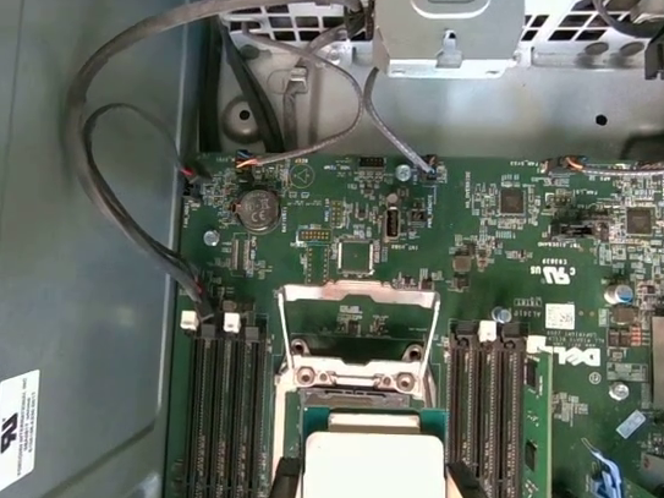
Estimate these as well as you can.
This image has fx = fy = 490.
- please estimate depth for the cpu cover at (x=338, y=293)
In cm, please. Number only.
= 18.5
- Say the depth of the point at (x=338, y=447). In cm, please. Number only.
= 15.0
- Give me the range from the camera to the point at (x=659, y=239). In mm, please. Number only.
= 232
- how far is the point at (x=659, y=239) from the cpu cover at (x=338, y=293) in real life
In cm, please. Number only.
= 15.9
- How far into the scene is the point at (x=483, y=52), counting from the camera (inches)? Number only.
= 6.3
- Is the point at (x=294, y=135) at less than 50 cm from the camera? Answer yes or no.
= Yes
